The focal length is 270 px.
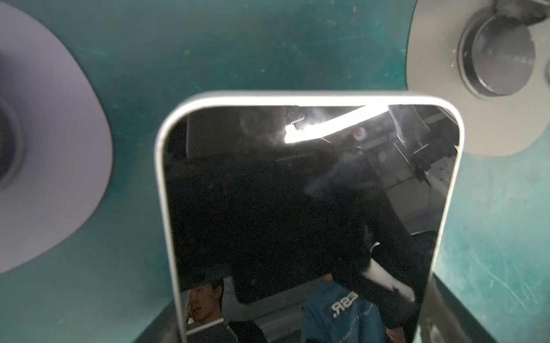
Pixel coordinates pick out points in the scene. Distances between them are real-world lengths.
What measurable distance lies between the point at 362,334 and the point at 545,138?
0.404 feet

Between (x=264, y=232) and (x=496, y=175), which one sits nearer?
(x=264, y=232)

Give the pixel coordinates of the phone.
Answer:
(302, 217)

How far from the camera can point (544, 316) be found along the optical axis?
0.13 meters

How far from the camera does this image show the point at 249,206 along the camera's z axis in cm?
6.7

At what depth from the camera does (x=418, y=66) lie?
0.340 feet

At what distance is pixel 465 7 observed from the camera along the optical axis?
0.328ft

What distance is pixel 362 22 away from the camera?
100 mm

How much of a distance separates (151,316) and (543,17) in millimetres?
181

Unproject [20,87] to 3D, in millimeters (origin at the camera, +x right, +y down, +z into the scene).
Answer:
(-81, -26, 96)

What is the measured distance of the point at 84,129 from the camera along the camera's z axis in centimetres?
9.9

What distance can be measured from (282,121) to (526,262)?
148 mm

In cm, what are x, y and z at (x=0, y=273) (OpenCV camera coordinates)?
(-8.9, 3.0, 10.6)

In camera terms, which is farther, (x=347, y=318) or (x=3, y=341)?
(x=3, y=341)

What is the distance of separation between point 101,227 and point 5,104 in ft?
0.15

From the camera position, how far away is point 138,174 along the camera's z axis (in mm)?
104

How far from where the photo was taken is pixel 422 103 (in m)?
0.06

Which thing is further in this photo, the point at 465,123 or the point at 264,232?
the point at 465,123
